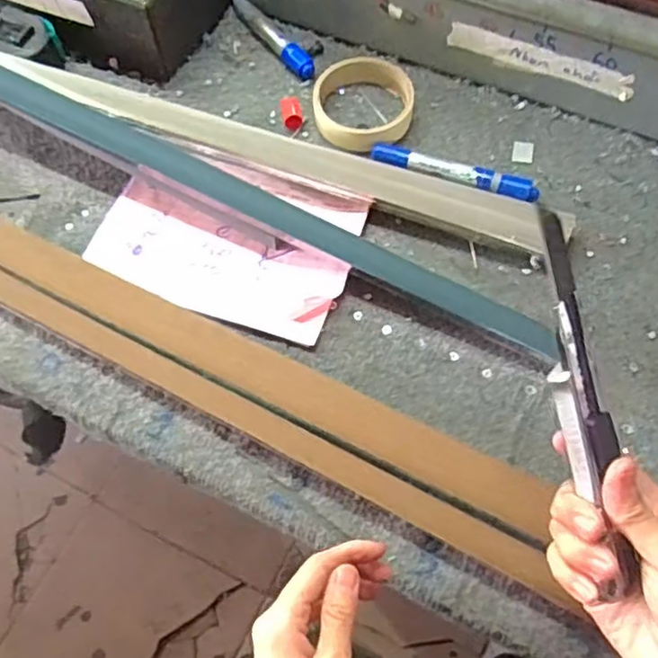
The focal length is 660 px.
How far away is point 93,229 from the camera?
538 mm

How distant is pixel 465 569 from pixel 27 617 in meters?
1.160

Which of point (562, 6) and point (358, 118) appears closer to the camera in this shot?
point (562, 6)

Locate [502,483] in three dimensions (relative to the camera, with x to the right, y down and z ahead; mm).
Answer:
(109, 96, 415)

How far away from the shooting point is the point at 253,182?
549mm

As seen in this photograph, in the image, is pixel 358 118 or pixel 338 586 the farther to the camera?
pixel 358 118

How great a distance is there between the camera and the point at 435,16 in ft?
1.816

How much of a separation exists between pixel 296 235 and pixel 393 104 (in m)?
0.164

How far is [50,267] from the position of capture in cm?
50.2

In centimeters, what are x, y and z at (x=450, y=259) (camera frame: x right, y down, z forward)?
(9.6, -5.5, 52.2)

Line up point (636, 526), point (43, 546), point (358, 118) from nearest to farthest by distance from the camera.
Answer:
point (636, 526) < point (358, 118) < point (43, 546)

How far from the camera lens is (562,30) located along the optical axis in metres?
0.511

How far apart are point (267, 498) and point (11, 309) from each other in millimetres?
245

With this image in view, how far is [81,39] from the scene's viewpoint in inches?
23.55

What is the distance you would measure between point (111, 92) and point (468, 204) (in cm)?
30.6

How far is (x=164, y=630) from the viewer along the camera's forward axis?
4.231ft

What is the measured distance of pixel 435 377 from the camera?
1.559 feet

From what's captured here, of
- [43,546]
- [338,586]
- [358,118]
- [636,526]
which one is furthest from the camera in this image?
[43,546]

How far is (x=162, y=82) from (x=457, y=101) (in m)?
0.266

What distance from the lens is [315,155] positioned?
0.520 meters

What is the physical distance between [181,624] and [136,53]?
109.6cm

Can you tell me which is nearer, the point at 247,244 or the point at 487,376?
the point at 487,376

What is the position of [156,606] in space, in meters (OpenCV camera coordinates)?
(-0.339, 0.545, 1.305)
